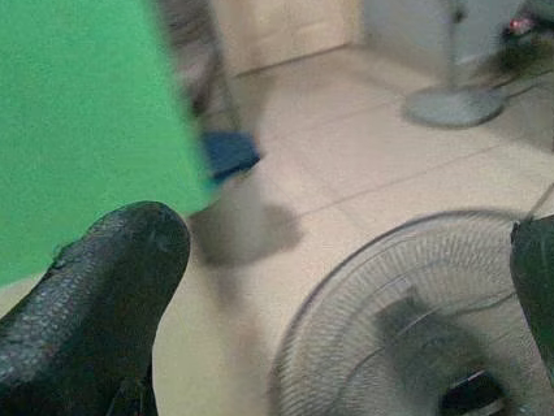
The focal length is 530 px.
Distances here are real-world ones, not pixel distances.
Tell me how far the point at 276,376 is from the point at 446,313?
0.24 m

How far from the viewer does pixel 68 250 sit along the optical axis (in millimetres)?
79

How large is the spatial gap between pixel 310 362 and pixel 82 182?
358 millimetres

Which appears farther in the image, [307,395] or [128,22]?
[307,395]

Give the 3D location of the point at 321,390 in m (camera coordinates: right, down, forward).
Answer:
(0.054, 0.215, 0.634)

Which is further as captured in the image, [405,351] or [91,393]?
[405,351]

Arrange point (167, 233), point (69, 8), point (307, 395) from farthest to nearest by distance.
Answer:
point (307, 395) > point (69, 8) > point (167, 233)

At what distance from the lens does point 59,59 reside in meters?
0.33

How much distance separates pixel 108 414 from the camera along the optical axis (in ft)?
0.23

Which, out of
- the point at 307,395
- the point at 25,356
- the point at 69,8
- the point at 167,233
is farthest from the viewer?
the point at 307,395

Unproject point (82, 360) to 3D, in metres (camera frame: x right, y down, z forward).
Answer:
(-0.023, 0.018, 0.066)

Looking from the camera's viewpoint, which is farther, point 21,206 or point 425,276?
point 425,276

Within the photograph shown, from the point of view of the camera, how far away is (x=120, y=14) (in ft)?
1.09

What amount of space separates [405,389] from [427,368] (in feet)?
0.12

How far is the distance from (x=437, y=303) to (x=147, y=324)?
669 mm

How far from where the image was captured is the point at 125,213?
0.09m

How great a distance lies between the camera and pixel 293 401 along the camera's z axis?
0.63 metres

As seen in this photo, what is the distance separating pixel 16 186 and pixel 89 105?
72 mm

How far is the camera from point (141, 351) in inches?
3.20

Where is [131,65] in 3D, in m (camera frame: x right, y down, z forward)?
(-0.093, -0.092, 0.348)

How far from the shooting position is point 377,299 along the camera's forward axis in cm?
67.1

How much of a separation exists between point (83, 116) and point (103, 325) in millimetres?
309

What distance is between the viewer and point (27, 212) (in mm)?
369
